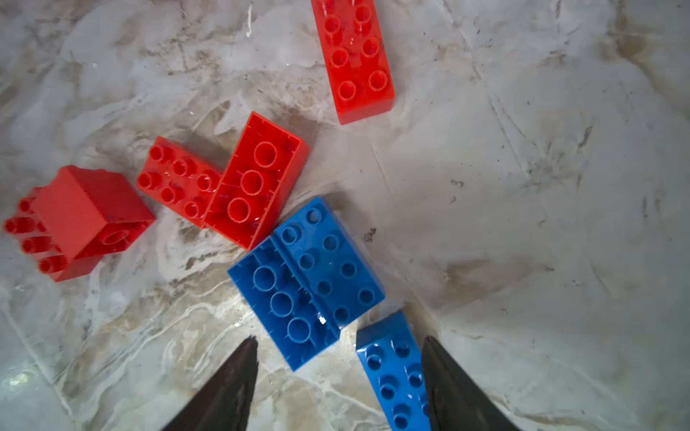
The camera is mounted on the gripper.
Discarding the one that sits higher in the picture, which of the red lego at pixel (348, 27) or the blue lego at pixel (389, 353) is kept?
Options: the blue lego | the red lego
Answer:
the blue lego
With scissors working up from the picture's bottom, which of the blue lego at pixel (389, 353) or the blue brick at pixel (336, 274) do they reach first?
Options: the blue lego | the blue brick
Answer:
the blue lego
